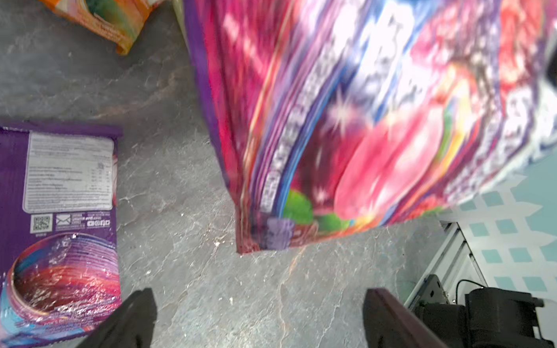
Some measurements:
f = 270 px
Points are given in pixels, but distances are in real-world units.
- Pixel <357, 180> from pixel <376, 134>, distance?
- about 0.6 in
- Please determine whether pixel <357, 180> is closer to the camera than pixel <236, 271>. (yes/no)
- yes
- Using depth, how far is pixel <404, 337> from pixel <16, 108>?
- about 11.7 in
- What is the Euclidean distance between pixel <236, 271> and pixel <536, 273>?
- about 26.6 in
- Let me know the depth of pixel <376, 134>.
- about 3.4 in
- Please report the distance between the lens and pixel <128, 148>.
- about 9.8 in
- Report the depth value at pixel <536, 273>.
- about 24.4 in
